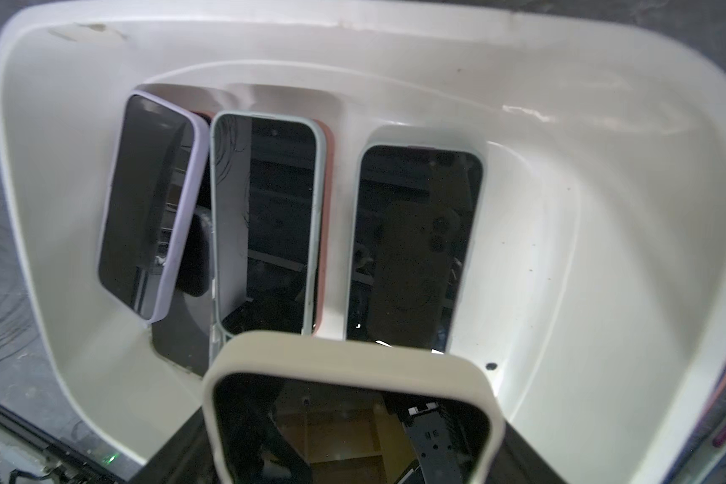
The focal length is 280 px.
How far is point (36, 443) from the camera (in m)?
0.467
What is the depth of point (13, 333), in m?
0.409
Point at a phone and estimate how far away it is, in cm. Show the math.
Position in the image: (162, 154)
Opposite edges: (127, 306), (172, 104)
Span in pixels = √((172 − 127)² + (306 − 104)²) = 207 px
Physical span ≈ 14.9 cm
Depth = focal length × physical span ÷ span in pixels = 280 × 14.9 ÷ 207 = 20.2 cm
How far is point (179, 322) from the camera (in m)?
0.251
